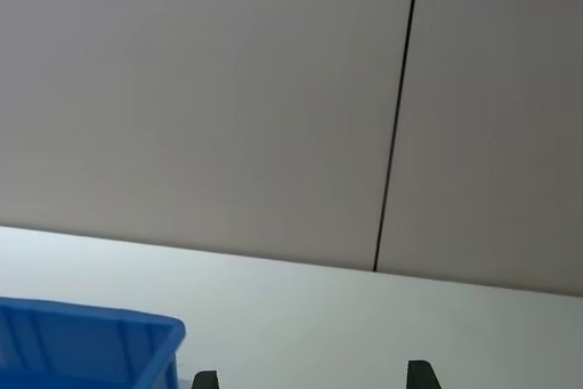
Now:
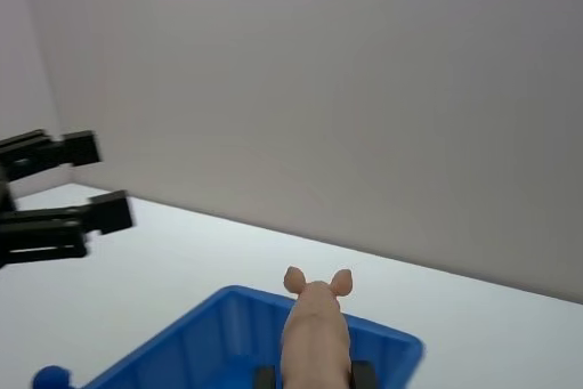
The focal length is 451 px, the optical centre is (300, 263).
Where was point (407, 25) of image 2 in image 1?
[153, 20]
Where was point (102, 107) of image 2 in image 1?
out of view
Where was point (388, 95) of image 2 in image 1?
[145, 88]
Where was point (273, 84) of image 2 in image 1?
[18, 73]
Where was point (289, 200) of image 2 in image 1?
[59, 197]
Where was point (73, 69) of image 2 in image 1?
out of view
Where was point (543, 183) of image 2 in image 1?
[292, 168]
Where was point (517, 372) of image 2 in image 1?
[281, 334]
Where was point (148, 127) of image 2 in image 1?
out of view
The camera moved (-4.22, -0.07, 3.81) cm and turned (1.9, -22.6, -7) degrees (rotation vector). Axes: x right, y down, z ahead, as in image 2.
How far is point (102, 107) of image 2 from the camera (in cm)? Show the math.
In image 1: out of view, so can't triangulate
Estimated depth ≈ 79.7 cm
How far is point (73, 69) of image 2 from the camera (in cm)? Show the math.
In image 1: out of view, so can't triangulate
Estimated depth ≈ 79.1 cm
